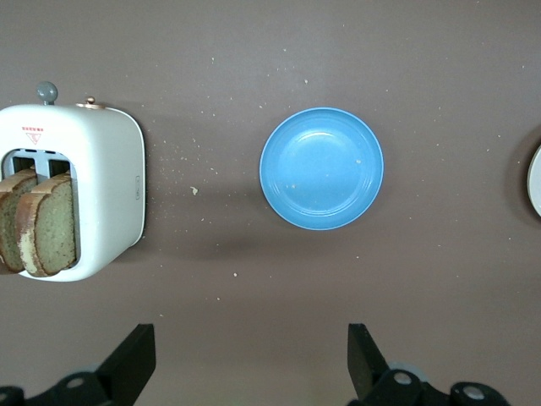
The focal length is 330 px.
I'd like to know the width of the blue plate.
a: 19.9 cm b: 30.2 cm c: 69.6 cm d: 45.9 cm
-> a
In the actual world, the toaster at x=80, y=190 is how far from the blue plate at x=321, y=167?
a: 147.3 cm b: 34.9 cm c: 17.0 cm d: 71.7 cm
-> b
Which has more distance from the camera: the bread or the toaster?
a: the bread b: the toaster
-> b
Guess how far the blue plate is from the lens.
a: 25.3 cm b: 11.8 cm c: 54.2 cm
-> c
